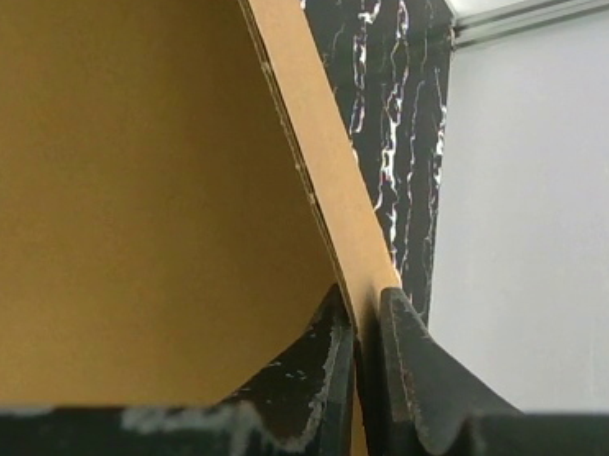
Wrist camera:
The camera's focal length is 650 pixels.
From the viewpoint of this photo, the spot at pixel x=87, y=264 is 0.201 meters away.
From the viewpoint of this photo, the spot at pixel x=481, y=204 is 0.673 meters away.
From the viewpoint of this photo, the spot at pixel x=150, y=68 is 0.171 meters away.
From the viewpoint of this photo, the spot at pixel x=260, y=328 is 0.183 meters away.
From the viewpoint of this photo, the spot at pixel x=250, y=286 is 0.180 meters away.
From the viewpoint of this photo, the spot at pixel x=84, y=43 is 0.174 meters away.
